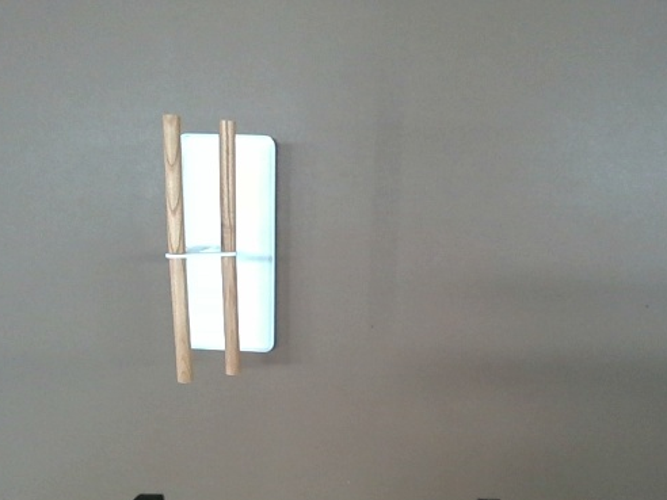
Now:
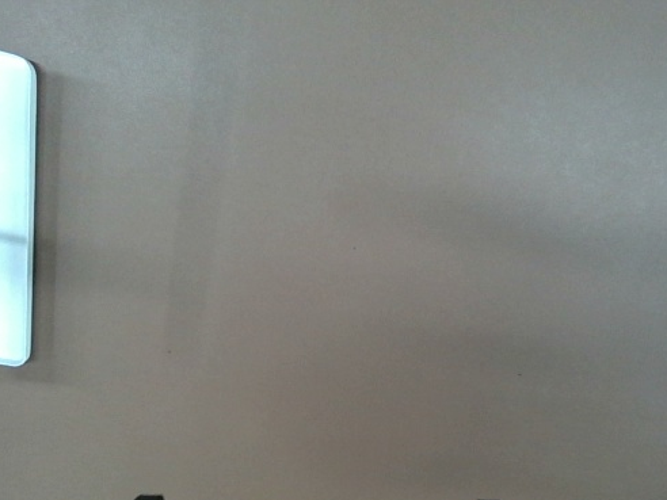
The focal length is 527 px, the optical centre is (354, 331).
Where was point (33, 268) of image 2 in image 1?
[275, 278]
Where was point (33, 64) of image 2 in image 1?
[273, 139]
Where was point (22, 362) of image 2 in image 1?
[269, 349]
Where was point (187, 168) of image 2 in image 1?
[375, 189]
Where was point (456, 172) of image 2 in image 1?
[566, 157]
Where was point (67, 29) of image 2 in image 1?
[293, 114]
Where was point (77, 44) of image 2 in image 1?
[300, 122]
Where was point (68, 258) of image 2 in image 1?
[298, 267]
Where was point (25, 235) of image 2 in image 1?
[270, 255]
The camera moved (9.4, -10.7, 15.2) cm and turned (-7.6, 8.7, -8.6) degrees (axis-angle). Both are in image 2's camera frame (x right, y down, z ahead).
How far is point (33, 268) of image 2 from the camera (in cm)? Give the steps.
Same point in image 1: (275, 278)
Lens distortion: small
Without the rotation = (275, 278) rotated by (7.6, -8.7, 8.6) degrees = (203, 185)
Disparity in x = 203 - 33 = 170 px
Pixels from centre = 203 - 354 = -151 px
Depth = (focal length · move right - pixels from centre · move ahead) / disparity = (527 · 9.4 - (-151) · 15.2) / 170 = (4953.8 - (-2295.2)) / 170 = 7249 / 170 = 42.6 cm
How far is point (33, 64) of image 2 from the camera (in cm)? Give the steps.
Same point in image 1: (273, 139)
Lens distortion: small
Without the rotation = (273, 139) rotated by (7.6, -8.7, 8.6) degrees = (219, 30)
Disparity in x = 219 - 33 = 186 px
Pixels from centre = 219 - 354 = -135 px
Depth = (focal length · move right - pixels from centre · move ahead) / disparity = (527 · 9.4 - (-135) · 15.2) / 186 = (4953.8 - (-2052)) / 186 = 7005.8 / 186 = 37.7 cm
